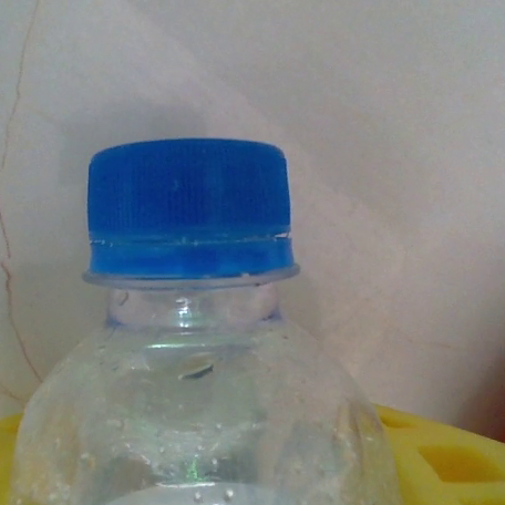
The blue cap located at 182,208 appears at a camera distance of 0.068 m.
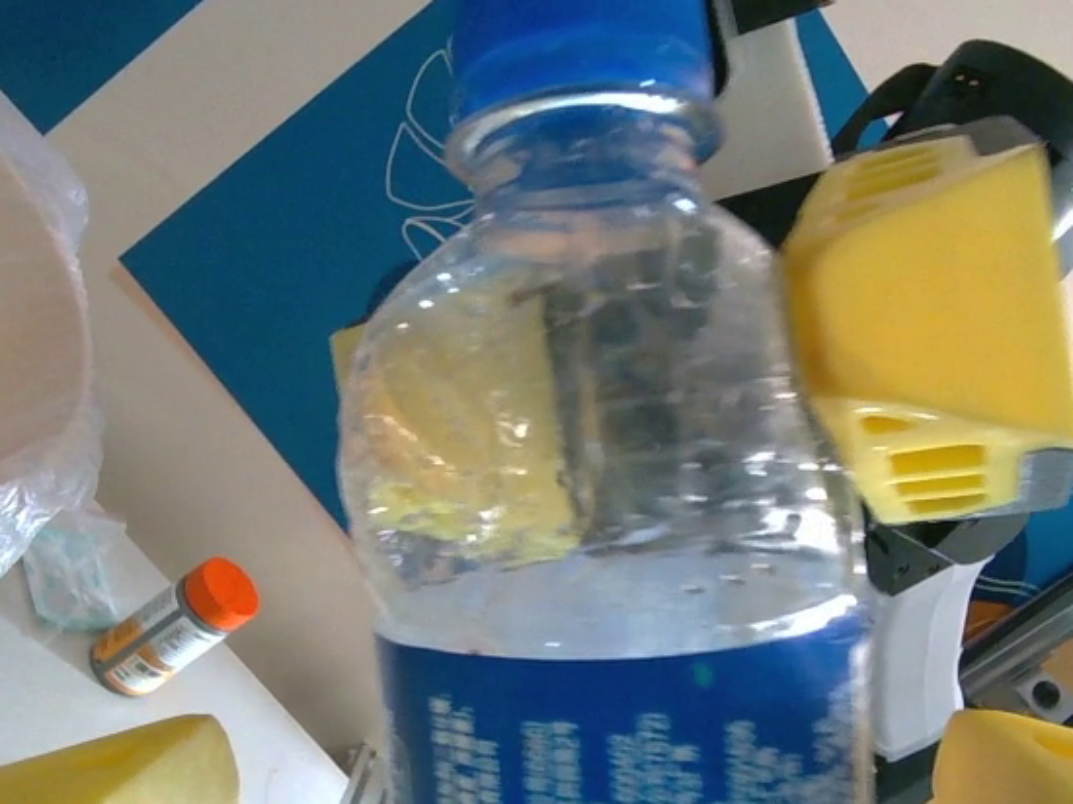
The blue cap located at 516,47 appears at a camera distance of 0.078 m.
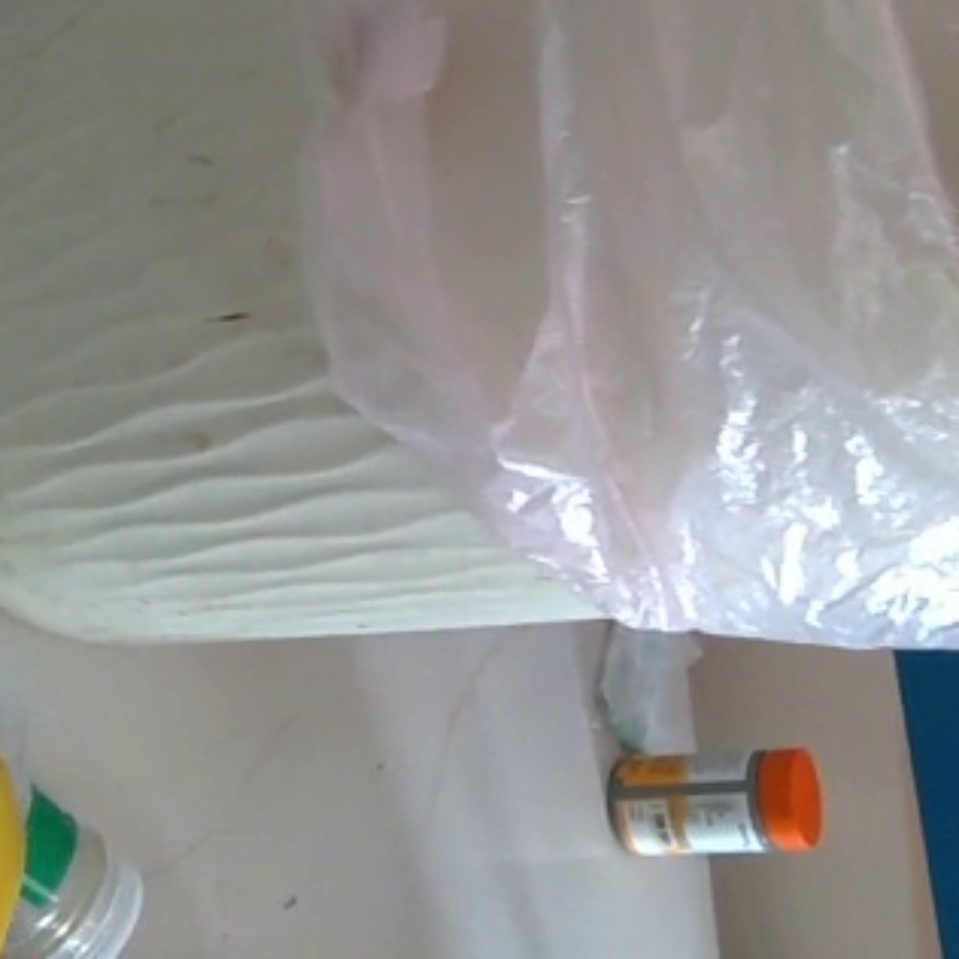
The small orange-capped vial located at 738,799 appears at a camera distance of 0.634 m.
